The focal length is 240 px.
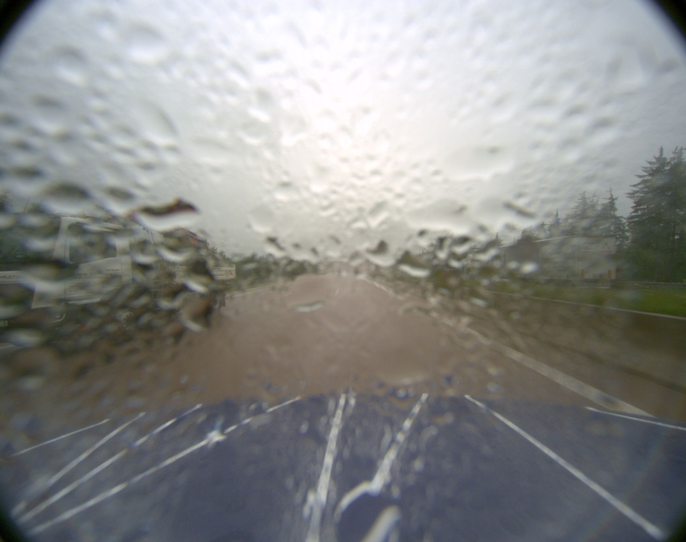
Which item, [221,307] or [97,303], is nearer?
[97,303]

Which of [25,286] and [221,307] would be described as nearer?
[25,286]

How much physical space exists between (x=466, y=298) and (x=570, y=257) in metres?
14.8

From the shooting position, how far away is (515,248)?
75.1 feet

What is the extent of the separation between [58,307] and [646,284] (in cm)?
2540

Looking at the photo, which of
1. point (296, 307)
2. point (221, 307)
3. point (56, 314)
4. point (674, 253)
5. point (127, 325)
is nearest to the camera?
point (56, 314)

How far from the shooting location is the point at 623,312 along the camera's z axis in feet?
12.8

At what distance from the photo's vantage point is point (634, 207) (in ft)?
45.6

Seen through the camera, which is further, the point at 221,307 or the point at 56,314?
the point at 221,307

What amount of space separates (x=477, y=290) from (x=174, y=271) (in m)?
9.70

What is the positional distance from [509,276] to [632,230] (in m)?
9.58

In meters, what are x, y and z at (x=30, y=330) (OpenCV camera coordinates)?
(-6.16, 1.11, 4.74)

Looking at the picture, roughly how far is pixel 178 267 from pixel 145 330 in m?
2.05

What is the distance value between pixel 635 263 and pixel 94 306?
24.2 metres

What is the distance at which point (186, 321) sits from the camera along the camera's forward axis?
29.8ft

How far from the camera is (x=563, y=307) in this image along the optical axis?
16.0 feet

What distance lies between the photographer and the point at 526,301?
584cm

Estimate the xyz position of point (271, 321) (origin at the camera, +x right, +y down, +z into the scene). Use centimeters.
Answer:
(-254, 167, 846)

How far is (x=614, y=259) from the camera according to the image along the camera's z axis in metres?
14.5

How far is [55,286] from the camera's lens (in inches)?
187

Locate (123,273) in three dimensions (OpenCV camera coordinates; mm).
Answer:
(-5339, 1, 5829)

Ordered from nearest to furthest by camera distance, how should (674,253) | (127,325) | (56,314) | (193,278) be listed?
(56,314), (127,325), (193,278), (674,253)

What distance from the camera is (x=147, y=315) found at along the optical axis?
21.4 ft
